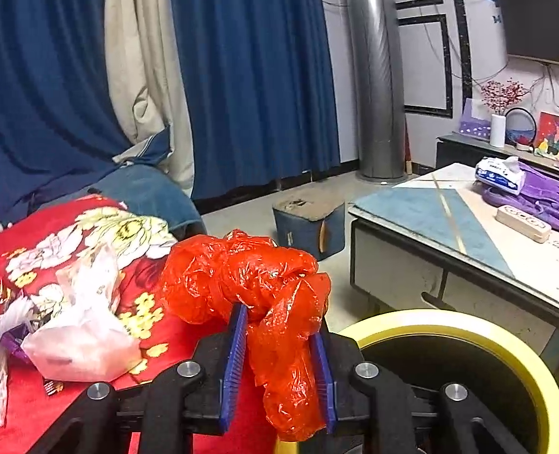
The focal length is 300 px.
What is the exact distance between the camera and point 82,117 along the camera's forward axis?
4.421 feet

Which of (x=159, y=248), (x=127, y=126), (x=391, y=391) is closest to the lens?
(x=391, y=391)

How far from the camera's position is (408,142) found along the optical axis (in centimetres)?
226.6

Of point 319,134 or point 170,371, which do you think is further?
point 319,134

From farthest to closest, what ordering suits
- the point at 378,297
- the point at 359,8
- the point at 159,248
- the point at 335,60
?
1. the point at 335,60
2. the point at 359,8
3. the point at 378,297
4. the point at 159,248

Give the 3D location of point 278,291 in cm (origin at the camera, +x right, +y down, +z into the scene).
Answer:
(0.0, 2.5, 11.6)

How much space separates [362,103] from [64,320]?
2321mm

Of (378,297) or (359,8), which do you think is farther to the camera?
(359,8)

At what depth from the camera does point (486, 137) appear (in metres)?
1.527

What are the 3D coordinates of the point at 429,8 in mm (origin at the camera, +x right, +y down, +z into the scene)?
(1115, -1646, 1574)

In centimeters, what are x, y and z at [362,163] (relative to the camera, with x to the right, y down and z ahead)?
(66.5, -51.1, 230.5)

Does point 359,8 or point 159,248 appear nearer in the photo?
point 159,248

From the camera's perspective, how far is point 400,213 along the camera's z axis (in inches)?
28.72

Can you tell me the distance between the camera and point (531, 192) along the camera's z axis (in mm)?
648

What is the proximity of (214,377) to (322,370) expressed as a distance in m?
0.031

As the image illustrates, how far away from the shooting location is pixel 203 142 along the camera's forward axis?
178.8cm

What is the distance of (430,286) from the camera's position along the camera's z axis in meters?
0.633

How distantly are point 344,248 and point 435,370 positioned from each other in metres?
1.112

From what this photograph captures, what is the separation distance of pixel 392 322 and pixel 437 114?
2.202m

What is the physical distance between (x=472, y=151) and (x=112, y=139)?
2.064 m

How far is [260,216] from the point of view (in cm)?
186.2

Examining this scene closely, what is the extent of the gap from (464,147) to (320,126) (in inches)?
40.74

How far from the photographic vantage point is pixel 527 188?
0.662 m
